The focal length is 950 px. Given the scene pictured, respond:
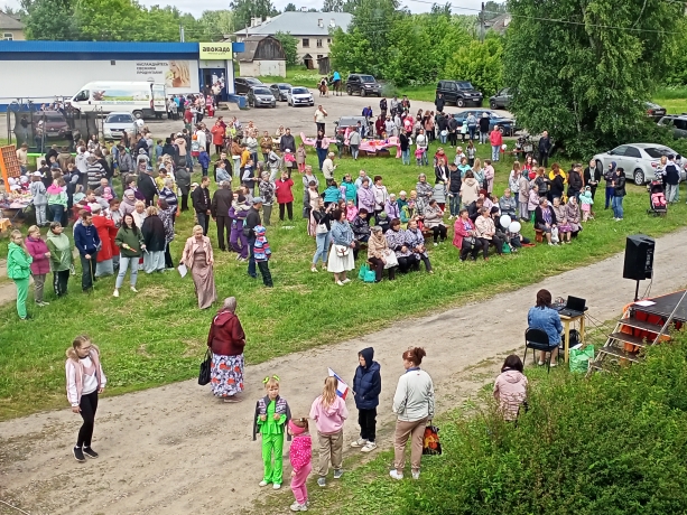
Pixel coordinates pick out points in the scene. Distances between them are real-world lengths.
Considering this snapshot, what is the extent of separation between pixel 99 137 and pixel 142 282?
17.4 metres

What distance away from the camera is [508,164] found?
31.0 meters

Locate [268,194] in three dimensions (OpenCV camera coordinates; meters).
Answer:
(-1.71, -1.45, 21.89)

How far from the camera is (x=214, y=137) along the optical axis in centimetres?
3028

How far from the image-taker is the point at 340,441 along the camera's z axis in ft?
33.5

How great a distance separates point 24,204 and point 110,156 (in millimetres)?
4654

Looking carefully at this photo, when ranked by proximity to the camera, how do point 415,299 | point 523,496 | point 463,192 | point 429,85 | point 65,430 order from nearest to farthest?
point 523,496 < point 65,430 < point 415,299 < point 463,192 < point 429,85

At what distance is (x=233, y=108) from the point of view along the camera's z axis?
49904 millimetres

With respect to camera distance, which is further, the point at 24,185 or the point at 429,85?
the point at 429,85

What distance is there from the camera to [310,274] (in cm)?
1834

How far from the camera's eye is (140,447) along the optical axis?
11.4m

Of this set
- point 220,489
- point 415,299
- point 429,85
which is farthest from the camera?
point 429,85

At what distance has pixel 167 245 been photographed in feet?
60.6

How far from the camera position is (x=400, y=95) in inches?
2330

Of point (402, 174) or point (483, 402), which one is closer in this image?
point (483, 402)

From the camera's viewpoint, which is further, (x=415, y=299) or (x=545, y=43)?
(x=545, y=43)

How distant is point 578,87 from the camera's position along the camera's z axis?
1176 inches

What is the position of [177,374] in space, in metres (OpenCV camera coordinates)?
(-2.38, 1.69, 13.89)

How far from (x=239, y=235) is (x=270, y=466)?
9574 mm

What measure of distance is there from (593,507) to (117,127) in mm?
30855

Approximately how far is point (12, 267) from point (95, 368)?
5.51m

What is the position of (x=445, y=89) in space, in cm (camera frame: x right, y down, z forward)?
(557, -922, 5137)

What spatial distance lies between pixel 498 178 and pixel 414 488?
71.5ft
